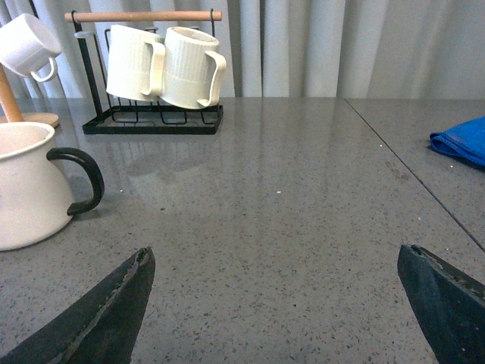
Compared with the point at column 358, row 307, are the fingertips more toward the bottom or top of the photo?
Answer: top
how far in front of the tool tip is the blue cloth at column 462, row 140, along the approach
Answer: 29.9 centimetres
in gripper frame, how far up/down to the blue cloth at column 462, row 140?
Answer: 7.7 centimetres down
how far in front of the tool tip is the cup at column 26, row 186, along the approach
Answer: 12.8 centimetres
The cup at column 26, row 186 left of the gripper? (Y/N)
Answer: Y
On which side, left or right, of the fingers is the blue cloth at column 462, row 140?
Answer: right
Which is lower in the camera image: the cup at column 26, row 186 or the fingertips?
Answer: the fingertips
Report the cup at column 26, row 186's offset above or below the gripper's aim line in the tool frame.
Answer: 5.0 centimetres down
